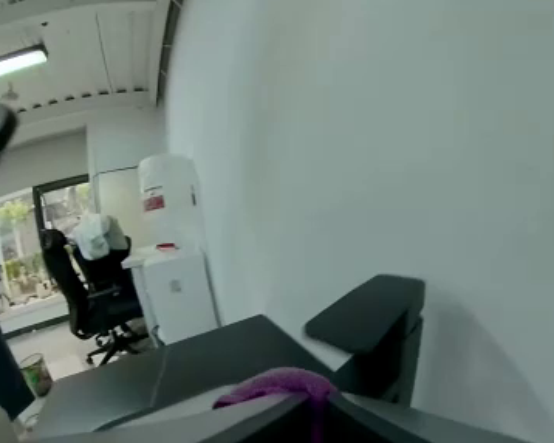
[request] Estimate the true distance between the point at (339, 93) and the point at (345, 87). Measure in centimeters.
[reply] 1.0 cm.
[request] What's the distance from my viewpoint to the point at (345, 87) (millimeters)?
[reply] 242 mm.
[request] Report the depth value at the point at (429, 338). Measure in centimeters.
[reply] 15.9 cm.
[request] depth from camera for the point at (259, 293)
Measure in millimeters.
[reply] 558 mm.
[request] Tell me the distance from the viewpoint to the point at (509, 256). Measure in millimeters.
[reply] 106 mm.
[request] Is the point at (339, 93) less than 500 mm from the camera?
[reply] Yes.
